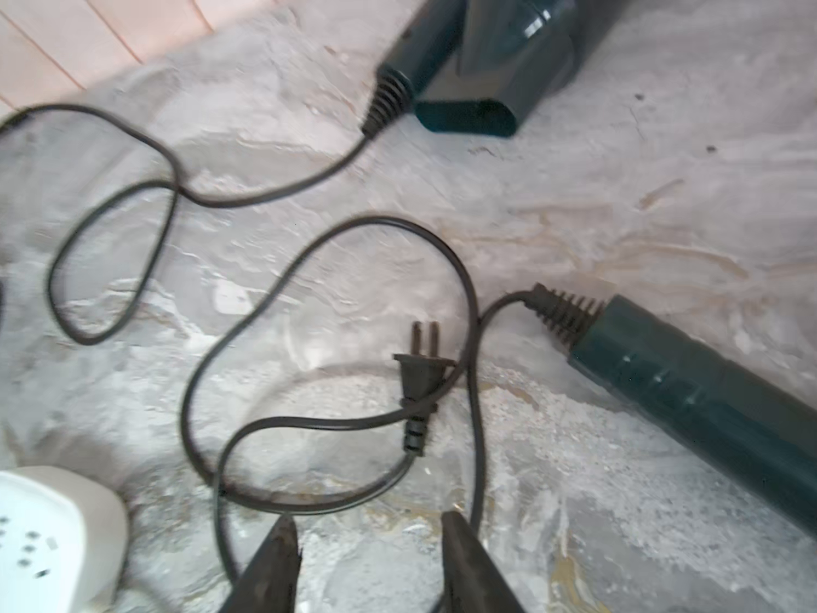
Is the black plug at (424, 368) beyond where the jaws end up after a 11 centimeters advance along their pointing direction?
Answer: no
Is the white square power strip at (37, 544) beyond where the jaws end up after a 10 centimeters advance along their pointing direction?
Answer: no
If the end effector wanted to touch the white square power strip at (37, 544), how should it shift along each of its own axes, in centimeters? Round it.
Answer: The TCP reaches the white square power strip at (37, 544) after a tool-frame translation of 18 centimeters left, 9 centimeters down and 6 centimeters forward.
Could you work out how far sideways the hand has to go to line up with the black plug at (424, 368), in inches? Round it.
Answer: Roughly 1 inch right for the black plug at (424, 368).
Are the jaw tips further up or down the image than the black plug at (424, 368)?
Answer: In the image, the jaw tips appear further down.
